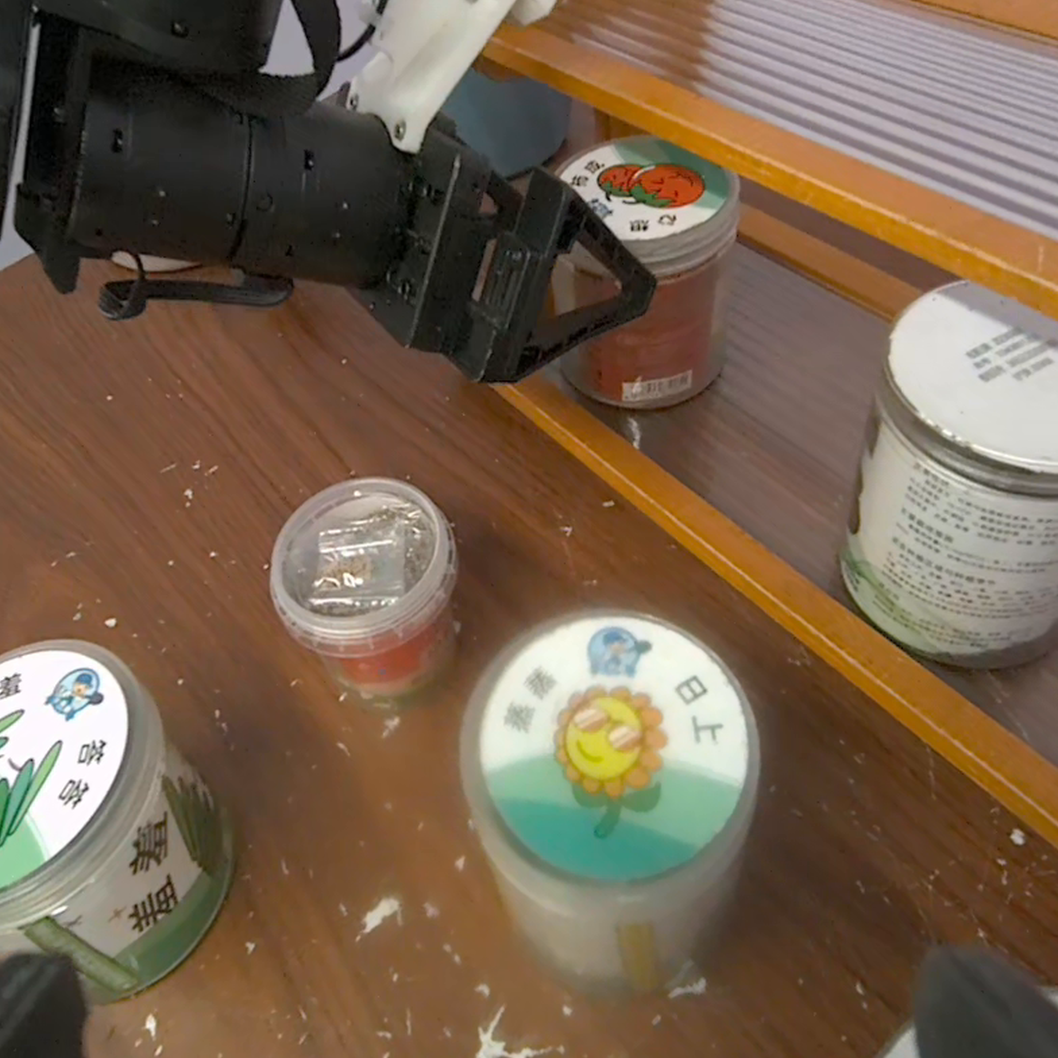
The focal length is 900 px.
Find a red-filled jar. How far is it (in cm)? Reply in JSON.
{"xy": [359, 575], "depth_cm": 34.8}
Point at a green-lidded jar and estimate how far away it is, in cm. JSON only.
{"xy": [54, 834], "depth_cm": 26.8}
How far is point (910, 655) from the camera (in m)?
0.345
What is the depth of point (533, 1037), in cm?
29.4
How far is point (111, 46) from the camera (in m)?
0.255
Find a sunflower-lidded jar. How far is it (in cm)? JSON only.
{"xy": [611, 744], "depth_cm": 26.1}
